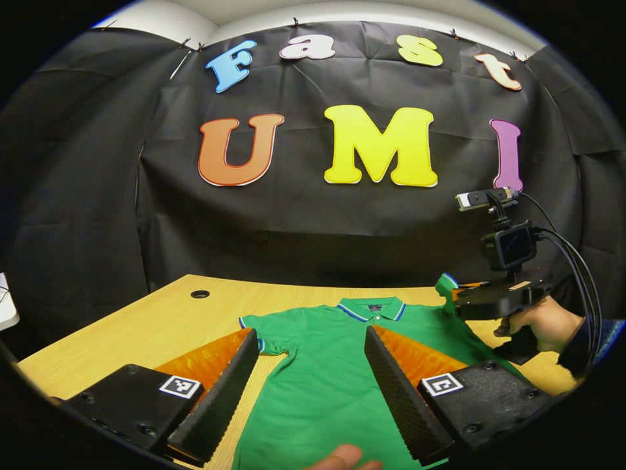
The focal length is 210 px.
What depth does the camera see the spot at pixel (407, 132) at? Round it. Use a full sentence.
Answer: In camera coordinates, the spot at pixel (407, 132) has a depth of 49 centimetres.
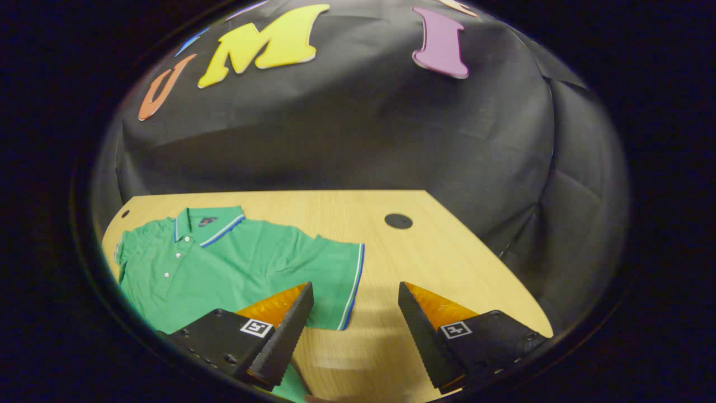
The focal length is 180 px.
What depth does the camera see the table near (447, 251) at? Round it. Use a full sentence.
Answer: In camera coordinates, the table near (447, 251) has a depth of 26 centimetres.
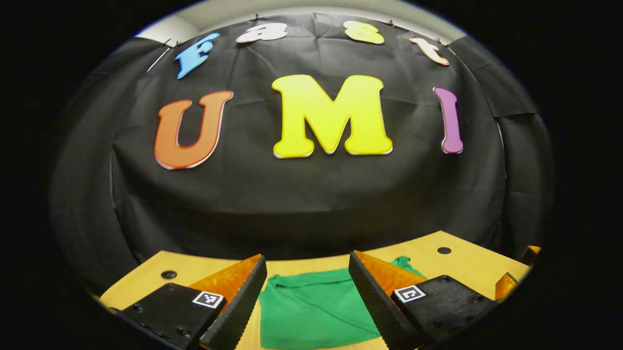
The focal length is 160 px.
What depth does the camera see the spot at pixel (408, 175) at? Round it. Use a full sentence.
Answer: In camera coordinates, the spot at pixel (408, 175) has a depth of 37 centimetres.
